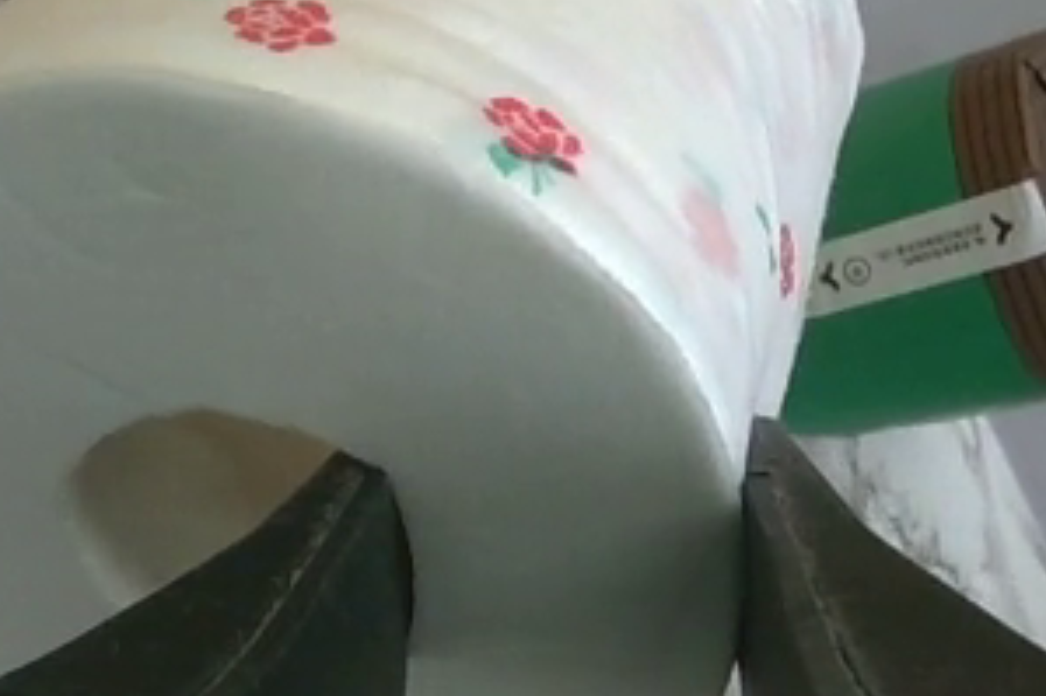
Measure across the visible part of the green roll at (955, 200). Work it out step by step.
Actual size ≈ 10.0 cm
Edge pixels: (935, 66), (987, 408)
Size in the image = sqrt((987 - 935)^2 + (408 - 66)^2) = 346 px
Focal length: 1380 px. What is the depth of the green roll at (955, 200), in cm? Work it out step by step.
Distance = focal length * actual size / size in the image = 1380 * 10.0 / 346 = 39.9 cm
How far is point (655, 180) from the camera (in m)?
0.128
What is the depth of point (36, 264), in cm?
11.5
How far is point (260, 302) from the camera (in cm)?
11.6
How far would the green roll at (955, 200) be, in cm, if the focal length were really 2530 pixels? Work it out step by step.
Distance = focal length * actual size / size in the image = 2530 * 10.0 / 346 = 73.1 cm
